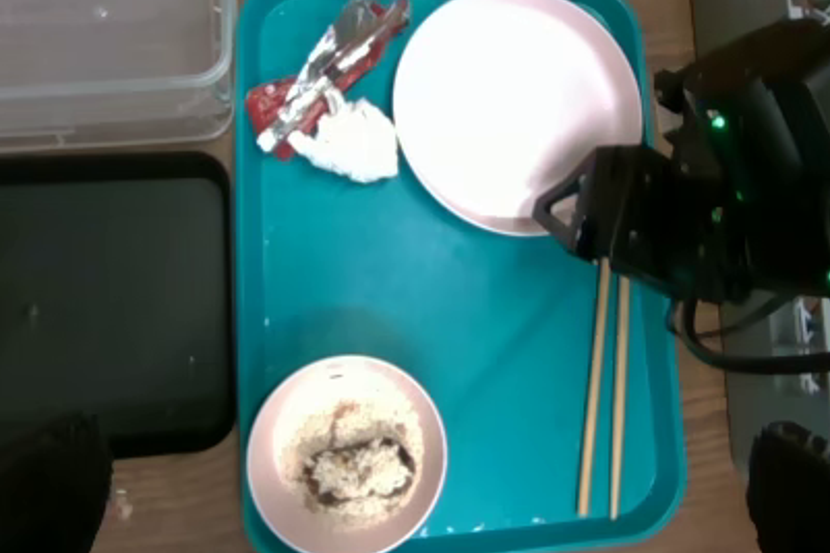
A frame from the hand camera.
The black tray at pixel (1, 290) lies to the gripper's left.
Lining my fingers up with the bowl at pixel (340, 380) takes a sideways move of 5.9 centimeters to the left.
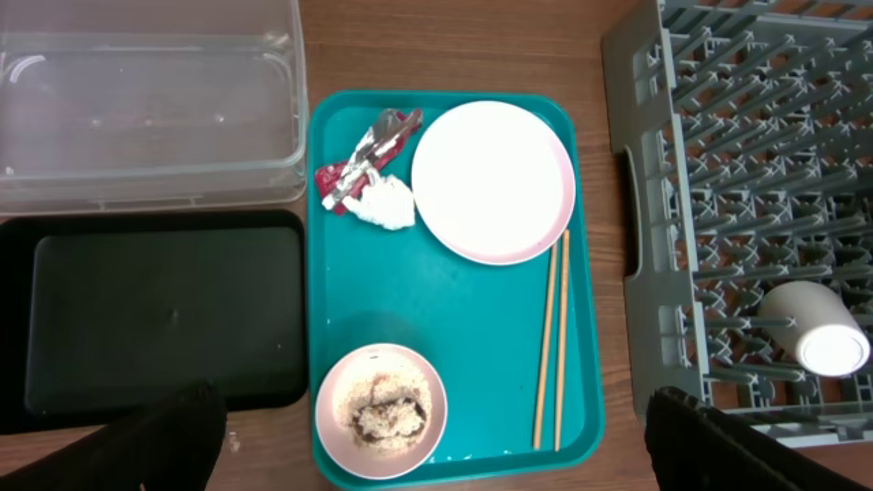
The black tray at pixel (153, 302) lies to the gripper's left.
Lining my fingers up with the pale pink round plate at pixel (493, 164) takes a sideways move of 6.3 centimeters to the right.
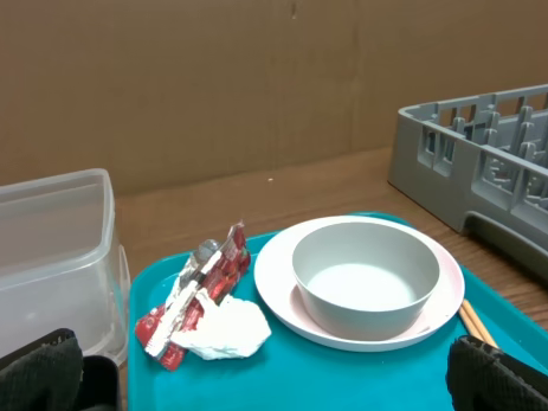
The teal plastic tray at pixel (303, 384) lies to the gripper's right.
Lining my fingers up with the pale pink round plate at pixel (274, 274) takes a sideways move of 0.8 centimeters to the right.
